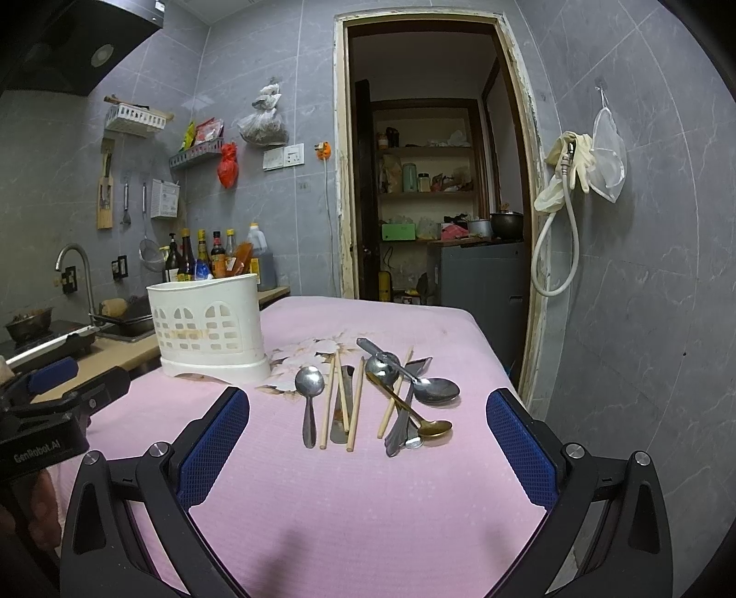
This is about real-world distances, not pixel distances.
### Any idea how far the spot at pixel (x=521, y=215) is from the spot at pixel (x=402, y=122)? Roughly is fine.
I get 1.40 meters.

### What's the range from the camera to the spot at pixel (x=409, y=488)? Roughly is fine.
I'd say 0.16 meters.

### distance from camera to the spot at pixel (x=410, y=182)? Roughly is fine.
Roughly 2.05 meters from the viewpoint.

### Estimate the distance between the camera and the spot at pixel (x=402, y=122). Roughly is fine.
It's roughly 1.97 meters from the lens.

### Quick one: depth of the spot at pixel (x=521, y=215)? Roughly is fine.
Looks like 1.20 meters.

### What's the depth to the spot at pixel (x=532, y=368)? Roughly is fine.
0.95 meters from the camera.

